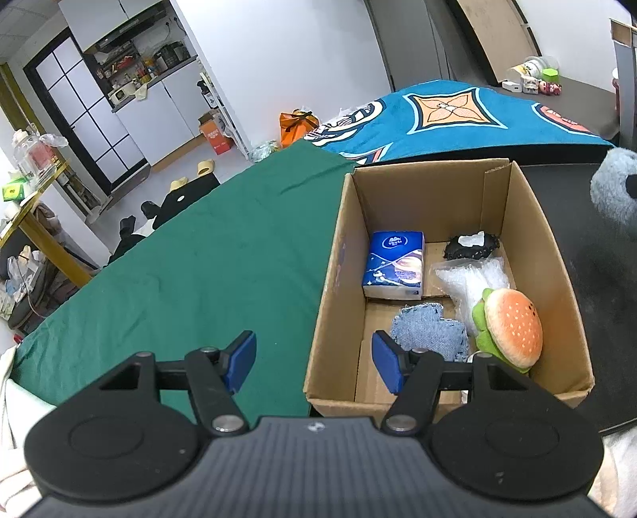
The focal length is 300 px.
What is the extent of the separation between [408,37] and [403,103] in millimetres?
1003

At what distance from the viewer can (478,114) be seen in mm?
439

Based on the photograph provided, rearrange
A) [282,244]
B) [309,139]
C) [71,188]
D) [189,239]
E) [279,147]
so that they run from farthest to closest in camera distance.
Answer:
[71,188], [279,147], [309,139], [189,239], [282,244]

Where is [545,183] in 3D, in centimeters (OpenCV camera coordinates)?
(29.8, -10.5, 28.6)

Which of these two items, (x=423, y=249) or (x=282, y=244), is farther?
(x=282, y=244)

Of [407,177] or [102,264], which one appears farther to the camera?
[102,264]

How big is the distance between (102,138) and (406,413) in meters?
3.378

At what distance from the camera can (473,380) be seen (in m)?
0.074

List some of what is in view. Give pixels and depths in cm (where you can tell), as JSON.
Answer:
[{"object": "black scrunchie", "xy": [472, 245], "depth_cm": 23.7}, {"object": "clear plastic bag", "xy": [470, 281]}, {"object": "burger plush", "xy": [514, 329], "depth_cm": 14.9}, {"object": "green cloth", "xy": [179, 279], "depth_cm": 43.5}, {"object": "cardboard box", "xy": [339, 255], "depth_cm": 19.9}, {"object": "floor", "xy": [229, 163], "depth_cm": 178.0}]

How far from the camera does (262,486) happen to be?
0.041m

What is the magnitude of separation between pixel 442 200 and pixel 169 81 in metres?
2.571

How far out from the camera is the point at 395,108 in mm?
545

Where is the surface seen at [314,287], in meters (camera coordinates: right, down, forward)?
(0.000, 0.025, 0.329)

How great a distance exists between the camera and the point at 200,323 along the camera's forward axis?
0.358 meters

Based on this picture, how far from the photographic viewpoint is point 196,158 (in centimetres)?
212.0

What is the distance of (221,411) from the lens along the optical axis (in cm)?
6.2

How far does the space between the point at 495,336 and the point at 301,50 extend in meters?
1.562

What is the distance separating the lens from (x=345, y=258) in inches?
8.39
